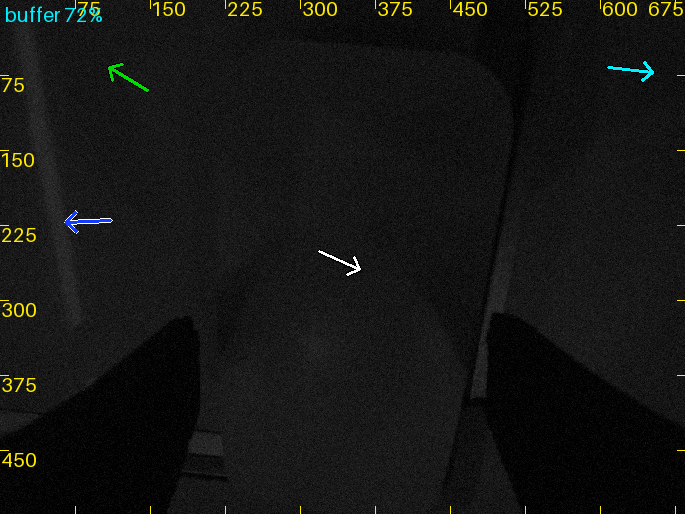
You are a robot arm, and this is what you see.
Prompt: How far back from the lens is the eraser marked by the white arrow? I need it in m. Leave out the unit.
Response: 0.121

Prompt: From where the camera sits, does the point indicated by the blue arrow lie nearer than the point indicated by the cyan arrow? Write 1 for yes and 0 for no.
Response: 0

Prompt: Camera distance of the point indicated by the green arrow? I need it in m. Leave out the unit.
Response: 0.141

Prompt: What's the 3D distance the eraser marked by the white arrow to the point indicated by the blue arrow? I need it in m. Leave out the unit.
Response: 0.097

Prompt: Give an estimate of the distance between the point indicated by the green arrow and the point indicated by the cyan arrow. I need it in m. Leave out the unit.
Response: 0.141

